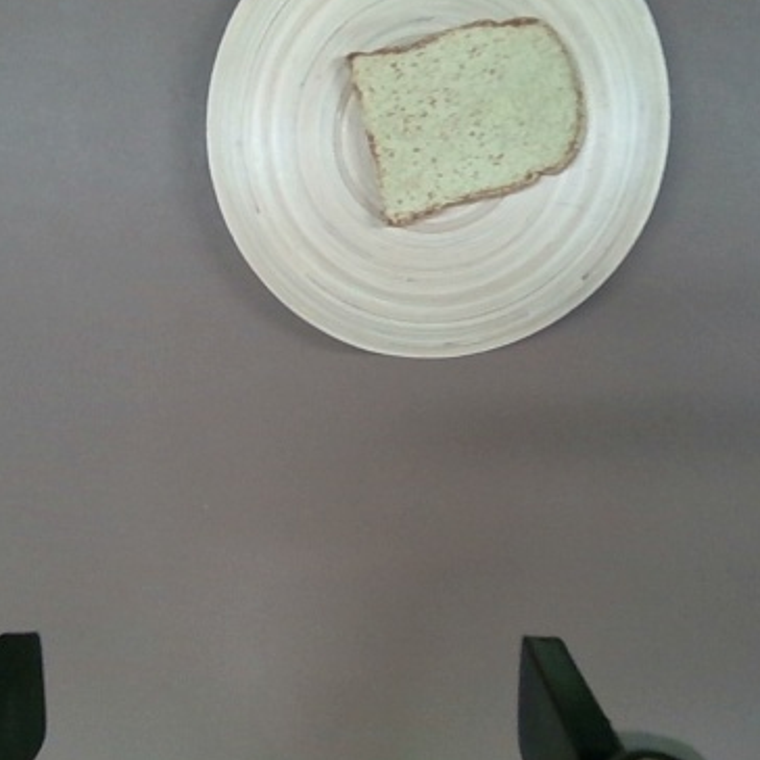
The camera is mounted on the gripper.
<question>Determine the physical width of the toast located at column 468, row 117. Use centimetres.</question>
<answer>around 14.1 centimetres</answer>
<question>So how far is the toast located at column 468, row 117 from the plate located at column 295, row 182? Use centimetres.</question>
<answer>around 12.5 centimetres</answer>
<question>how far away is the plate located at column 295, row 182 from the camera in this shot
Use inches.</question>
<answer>around 22.1 inches</answer>
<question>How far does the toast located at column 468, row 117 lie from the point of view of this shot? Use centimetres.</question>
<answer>around 53.7 centimetres</answer>
